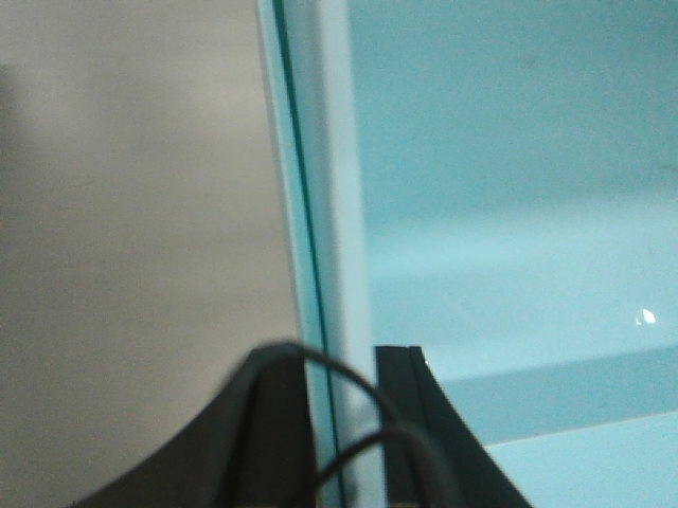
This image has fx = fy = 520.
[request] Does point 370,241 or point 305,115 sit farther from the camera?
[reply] point 370,241
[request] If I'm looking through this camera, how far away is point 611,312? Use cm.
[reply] 20.6
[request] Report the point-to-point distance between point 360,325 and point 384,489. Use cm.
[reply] 2.3
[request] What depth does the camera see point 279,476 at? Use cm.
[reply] 7.3
